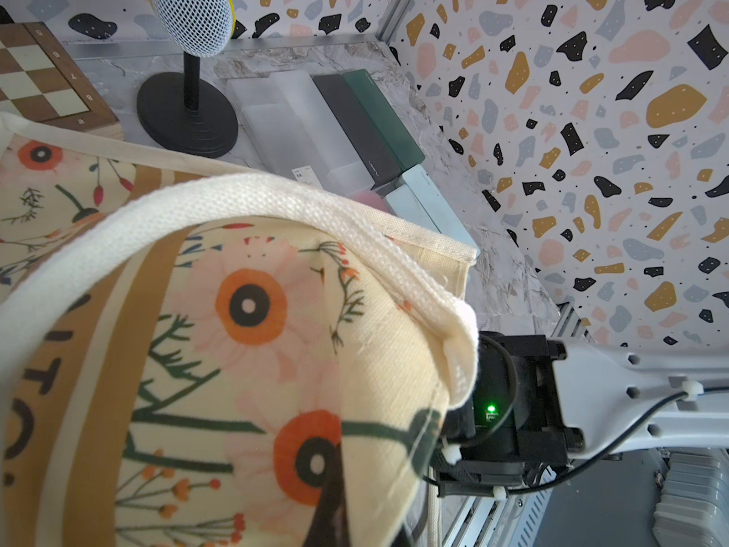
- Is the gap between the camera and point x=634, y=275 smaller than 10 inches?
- Nope.
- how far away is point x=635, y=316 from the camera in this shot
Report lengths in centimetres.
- ~66.5 centimetres.
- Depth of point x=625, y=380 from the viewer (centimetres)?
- ~17.0 centimetres.
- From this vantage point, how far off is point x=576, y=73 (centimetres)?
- ~56.2 centimetres.
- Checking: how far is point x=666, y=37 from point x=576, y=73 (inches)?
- ~4.5 inches.
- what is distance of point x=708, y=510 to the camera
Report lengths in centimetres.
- ~59.2 centimetres.
